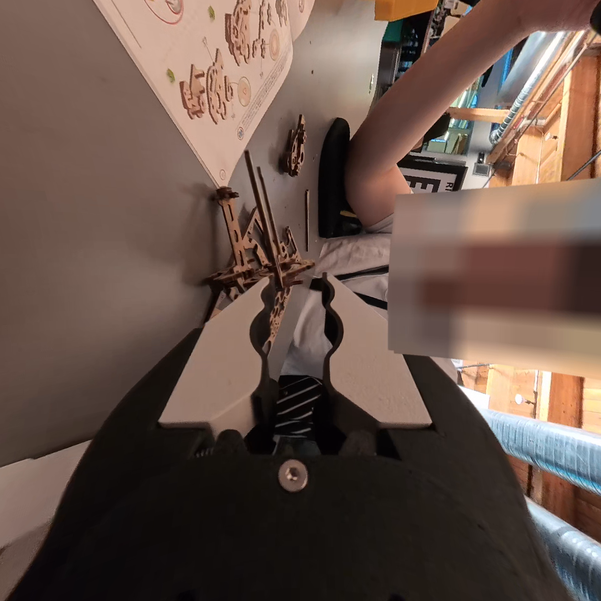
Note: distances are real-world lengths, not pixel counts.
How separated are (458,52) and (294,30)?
0.20 metres

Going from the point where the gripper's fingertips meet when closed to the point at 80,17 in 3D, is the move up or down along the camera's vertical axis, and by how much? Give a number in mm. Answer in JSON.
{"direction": "up", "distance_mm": 78}

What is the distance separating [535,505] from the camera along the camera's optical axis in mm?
2447

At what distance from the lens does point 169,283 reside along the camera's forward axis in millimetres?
149

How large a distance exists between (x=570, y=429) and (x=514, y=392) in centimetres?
194.9

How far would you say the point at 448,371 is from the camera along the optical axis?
0.43 metres

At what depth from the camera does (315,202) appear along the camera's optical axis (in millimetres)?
397

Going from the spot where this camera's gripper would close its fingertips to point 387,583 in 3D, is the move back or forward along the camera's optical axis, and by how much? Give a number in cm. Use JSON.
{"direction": "back", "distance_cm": 11.5}

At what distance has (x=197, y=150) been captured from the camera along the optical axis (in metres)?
0.14

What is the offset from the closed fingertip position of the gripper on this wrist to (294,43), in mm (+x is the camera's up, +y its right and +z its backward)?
(205, -5, -62)

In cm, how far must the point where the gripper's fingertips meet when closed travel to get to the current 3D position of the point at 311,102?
24.6

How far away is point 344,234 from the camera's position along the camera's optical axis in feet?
1.84

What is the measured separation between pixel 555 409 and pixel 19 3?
4.66 metres

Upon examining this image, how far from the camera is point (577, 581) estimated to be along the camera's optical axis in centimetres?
177.2

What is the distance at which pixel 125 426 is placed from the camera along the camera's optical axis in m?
0.06

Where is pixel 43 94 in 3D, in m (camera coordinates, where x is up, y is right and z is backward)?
(0.064, -0.081, -0.079)

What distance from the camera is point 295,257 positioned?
35.3 centimetres

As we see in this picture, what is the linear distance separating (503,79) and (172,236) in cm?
765.1

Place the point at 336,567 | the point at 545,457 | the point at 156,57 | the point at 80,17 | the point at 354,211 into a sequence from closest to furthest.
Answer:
the point at 336,567, the point at 80,17, the point at 156,57, the point at 354,211, the point at 545,457

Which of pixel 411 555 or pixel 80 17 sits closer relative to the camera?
pixel 411 555

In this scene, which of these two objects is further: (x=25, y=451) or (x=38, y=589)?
(x=25, y=451)

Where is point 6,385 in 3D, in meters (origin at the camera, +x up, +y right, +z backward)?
(-0.030, -0.104, -0.089)

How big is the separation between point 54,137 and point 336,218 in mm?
452

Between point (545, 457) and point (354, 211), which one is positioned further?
point (545, 457)

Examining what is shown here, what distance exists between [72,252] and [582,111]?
20.805 ft

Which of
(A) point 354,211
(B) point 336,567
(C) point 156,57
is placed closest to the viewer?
(B) point 336,567

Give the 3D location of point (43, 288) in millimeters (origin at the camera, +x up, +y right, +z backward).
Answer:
(4, -94, -92)
